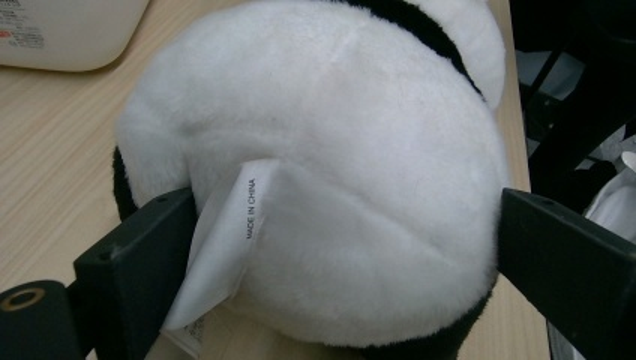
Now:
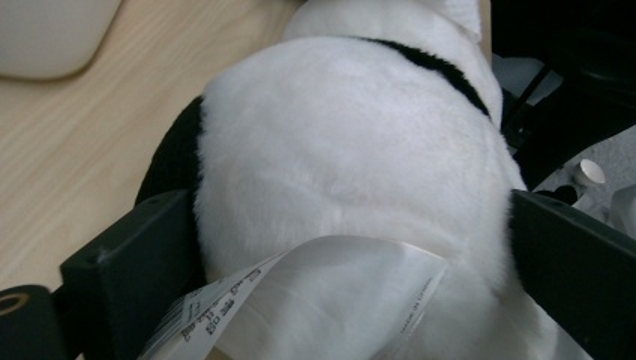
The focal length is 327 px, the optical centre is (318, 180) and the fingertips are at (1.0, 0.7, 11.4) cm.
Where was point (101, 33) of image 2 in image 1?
[133, 28]
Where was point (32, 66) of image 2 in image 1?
[73, 57]
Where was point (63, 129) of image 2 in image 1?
[100, 115]
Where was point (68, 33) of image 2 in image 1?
[104, 24]
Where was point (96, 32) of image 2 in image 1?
[129, 26]
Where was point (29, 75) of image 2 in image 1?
[69, 68]
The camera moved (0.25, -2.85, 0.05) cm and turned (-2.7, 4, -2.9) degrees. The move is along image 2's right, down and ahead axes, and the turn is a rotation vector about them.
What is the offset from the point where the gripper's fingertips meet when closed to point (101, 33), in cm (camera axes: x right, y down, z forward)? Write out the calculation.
In image 1: (133, 28)
Lens distortion: small
Corrected for the turn = (133, 28) rotated by (2.7, -4, 2.9) degrees = (105, -9)
Shift in y = -9 - 33 = -42 px
Pixels from centre = -9 - 180 = -189 px
Depth = (focal length * move down - pixels from centre * move ahead) / shift = (327 * (-2.85) - (-189) * 0.05) / (-42) = (-931.95 - (-9.45)) / (-42) = -922.5 / (-42) = 22.0 cm
Right of the camera ~ -14.8 cm
Down from the camera ~ -10.0 cm
Offset = (right, down, depth) - fingertips = (-14.8, -10.0, 22.0) - (1.0, 0.7, 11.4) = (-15.8, -10.7, 10.6) cm
Between the fingers? no
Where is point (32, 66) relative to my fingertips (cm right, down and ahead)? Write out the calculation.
In image 1: (73, 57)
Lens distortion: small
Corrected for the turn = (73, 57) rotated by (2.7, -4, 2.9) degrees = (37, 17)
Shift in y = 17 - 66 = -49 px
Pixels from centre = 17 - 180 = -163 px
Depth = (focal length * move down - pixels from centre * move ahead) / shift = (327 * (-2.85) - (-163) * 0.05) / (-49) = (-931.95 - (-8.15)) / (-49) = -923.8 / (-49) = 18.9 cm
Right of the camera ~ -16.7 cm
Down from the camera ~ -6.7 cm
Offset = (right, down, depth) - fingertips = (-16.7, -6.7, 18.9) - (1.0, 0.7, 11.4) = (-17.7, -7.4, 7.5) cm
Between the fingers? no
